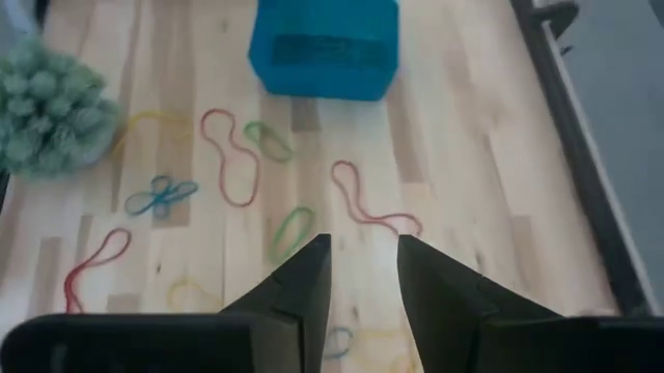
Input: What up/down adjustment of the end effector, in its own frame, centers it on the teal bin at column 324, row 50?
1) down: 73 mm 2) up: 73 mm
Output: 2)
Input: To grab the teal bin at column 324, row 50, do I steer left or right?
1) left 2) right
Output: 1)
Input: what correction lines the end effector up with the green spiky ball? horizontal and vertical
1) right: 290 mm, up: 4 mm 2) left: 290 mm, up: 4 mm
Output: 2)
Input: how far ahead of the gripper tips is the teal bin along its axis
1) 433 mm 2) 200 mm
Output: 1)
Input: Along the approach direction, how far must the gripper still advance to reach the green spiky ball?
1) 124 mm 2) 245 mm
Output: 2)
